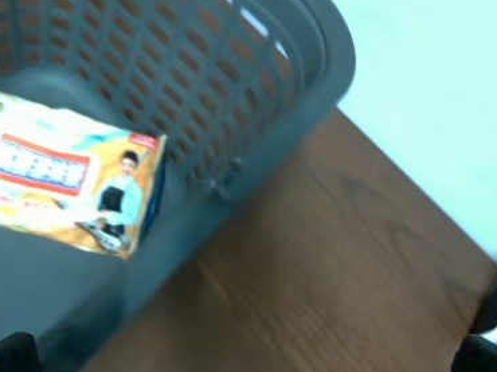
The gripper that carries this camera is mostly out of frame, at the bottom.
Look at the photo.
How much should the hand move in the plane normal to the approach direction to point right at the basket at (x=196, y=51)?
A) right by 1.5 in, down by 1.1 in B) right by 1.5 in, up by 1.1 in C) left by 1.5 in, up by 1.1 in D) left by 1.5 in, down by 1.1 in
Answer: C
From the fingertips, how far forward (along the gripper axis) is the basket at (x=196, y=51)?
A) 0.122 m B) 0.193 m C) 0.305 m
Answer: C
